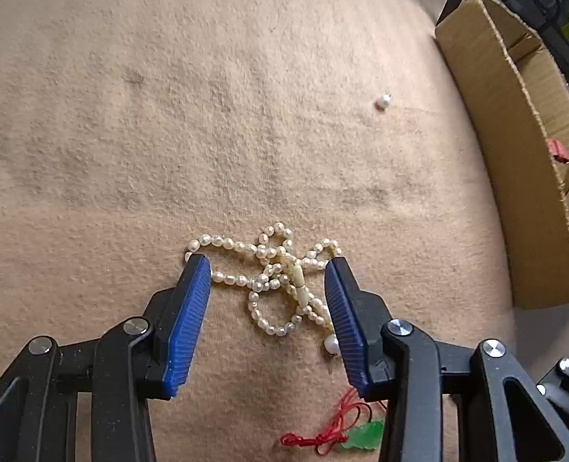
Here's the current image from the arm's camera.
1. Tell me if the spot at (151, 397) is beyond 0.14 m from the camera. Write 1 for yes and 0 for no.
0
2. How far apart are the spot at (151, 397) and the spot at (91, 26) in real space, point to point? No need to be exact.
approximately 0.17 m
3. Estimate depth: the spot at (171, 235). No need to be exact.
approximately 0.13 m
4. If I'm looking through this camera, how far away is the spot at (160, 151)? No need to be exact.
approximately 0.13 m
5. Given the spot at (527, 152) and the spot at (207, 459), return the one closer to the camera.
the spot at (207, 459)
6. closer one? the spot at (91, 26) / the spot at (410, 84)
the spot at (91, 26)
